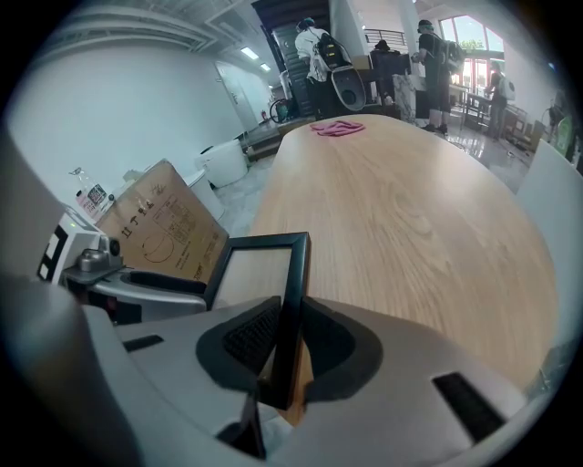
[INFO] pixel <164, 231> z-depth (cm): 47.8
[INFO] range to the wooden table at <410, 211> (cm): 13.1
[INFO] the wooden table at <410, 211> to pixel <271, 243> dist (cm): 16.4
[INFO] distance from camera to pixel <204, 220> (cm): 72.7
[INFO] viewer distance to pixel <202, 171> (cm): 93.3
[INFO] pixel <254, 177> camera depth (cm): 149.2
[INFO] farthest of pixel <336, 295> and pixel <271, 243>: pixel <271, 243>
[INFO] pixel <399, 313> depth estimate (cm): 8.0
